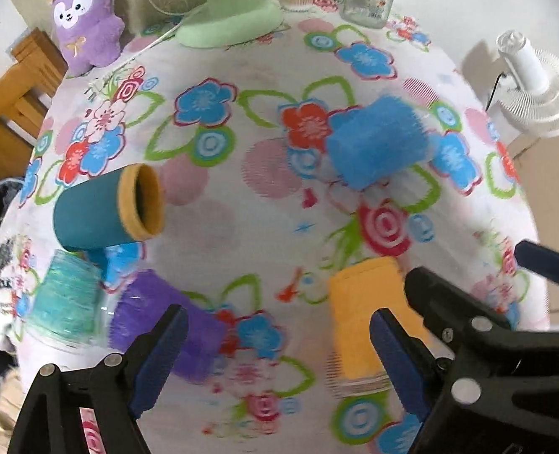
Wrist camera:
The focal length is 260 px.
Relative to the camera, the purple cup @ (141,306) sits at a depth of 14.0 centimetres.
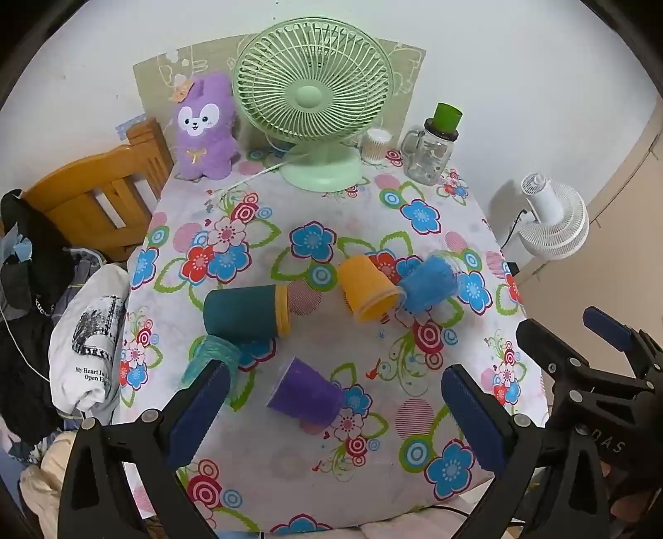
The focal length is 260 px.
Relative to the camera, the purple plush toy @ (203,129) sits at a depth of 36.3 centimetres.
